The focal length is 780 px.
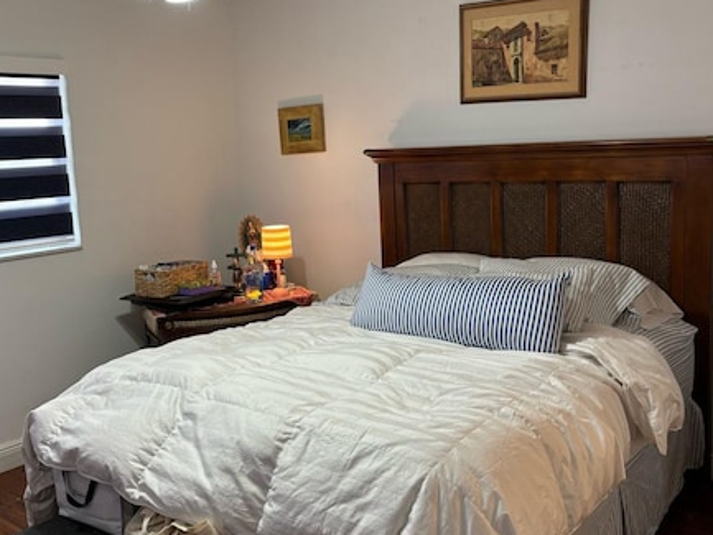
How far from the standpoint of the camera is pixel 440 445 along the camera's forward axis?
189cm

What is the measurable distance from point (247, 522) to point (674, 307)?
2021 millimetres

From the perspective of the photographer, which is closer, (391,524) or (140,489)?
(391,524)

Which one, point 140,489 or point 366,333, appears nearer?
point 140,489

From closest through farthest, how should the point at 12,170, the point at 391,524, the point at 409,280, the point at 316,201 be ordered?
the point at 391,524 → the point at 409,280 → the point at 12,170 → the point at 316,201

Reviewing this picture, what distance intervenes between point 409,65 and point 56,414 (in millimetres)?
2406

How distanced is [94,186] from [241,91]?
114cm

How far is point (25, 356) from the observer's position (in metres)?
3.70

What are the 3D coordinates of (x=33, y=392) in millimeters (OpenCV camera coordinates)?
(-1584, 614, 3760)

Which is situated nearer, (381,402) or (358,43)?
(381,402)

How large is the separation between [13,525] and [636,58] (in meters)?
3.19

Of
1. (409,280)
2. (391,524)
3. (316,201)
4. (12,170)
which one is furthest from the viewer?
(316,201)

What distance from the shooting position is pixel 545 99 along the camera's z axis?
11.5ft

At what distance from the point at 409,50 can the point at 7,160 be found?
2.01 meters

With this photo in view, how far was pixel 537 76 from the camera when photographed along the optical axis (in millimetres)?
3507

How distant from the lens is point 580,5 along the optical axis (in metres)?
3.35

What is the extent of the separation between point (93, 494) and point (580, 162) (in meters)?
2.33

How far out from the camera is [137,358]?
268 centimetres

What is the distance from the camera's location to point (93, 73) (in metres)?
3.89

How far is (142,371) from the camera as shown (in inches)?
98.8

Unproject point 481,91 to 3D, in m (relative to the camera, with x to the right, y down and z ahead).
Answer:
(0.58, -0.82, 3.67)

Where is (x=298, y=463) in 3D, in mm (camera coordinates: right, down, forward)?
(-144, 487, 1940)

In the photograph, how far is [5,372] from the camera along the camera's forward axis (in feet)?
11.9
